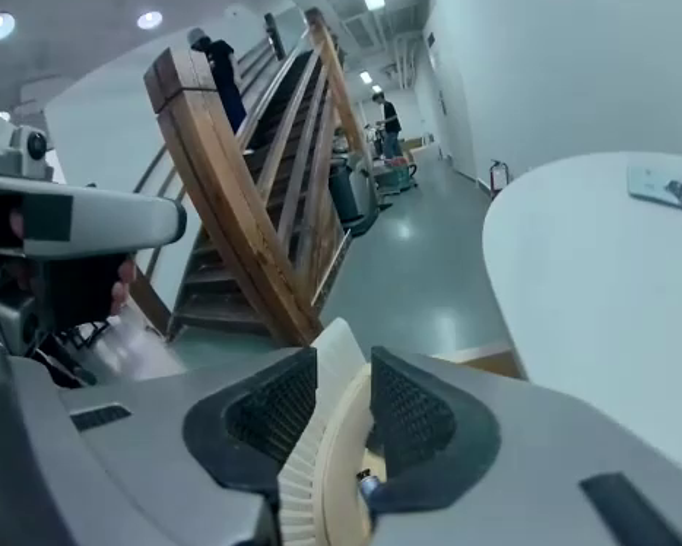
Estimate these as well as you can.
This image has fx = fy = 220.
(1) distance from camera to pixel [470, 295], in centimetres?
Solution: 109.7
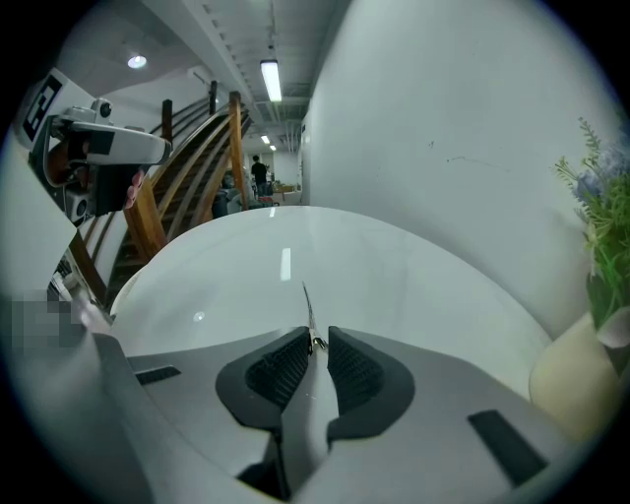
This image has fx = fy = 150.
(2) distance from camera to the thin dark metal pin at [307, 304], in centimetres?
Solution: 15.1
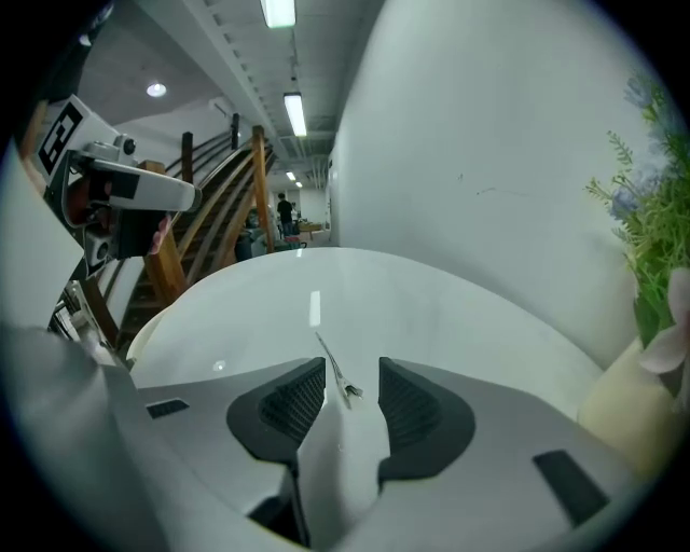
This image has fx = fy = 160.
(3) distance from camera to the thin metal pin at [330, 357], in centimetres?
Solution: 15.2
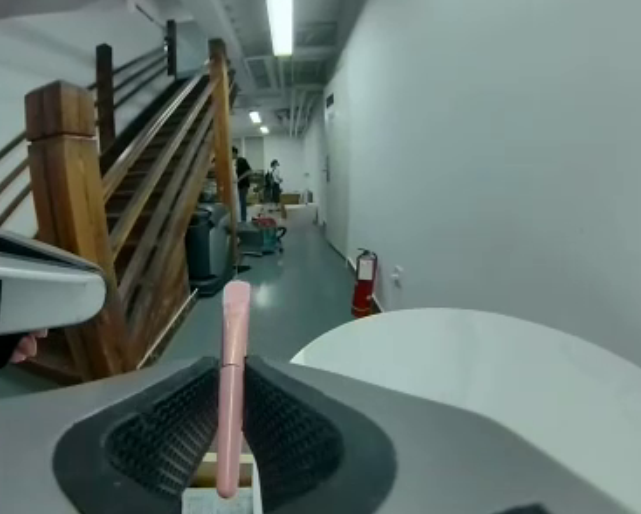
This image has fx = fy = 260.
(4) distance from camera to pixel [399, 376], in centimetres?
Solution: 35.8
